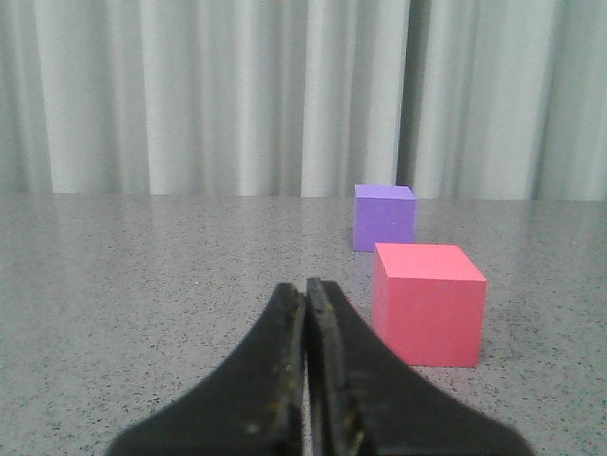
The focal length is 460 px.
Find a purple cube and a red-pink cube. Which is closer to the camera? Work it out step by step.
Purple cube: at (384, 208), depth ~ 47.9 cm
Red-pink cube: at (429, 287), depth ~ 28.5 cm
Depths: 28.5 < 47.9
Closer to the camera: red-pink cube
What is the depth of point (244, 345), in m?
0.082
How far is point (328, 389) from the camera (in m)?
0.078
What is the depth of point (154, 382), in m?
0.278
